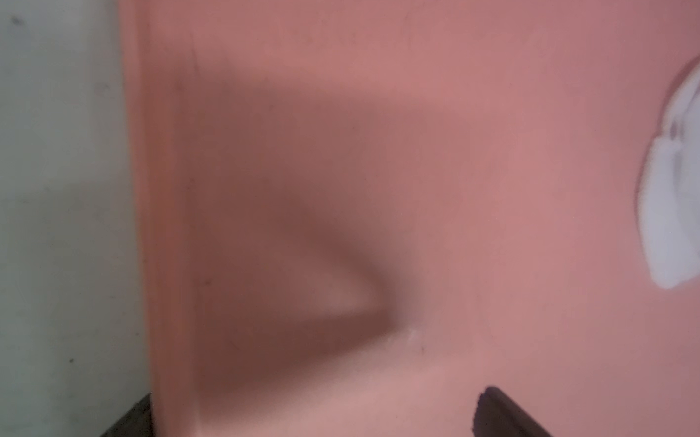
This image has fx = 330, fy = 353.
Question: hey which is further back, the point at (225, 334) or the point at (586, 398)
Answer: the point at (586, 398)

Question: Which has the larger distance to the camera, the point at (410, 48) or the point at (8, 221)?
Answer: the point at (410, 48)

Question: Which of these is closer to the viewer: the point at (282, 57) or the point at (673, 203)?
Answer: the point at (282, 57)

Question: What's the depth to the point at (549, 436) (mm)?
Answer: 77mm

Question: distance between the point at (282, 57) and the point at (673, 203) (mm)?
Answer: 196mm

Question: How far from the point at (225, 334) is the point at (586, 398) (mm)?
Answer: 168mm

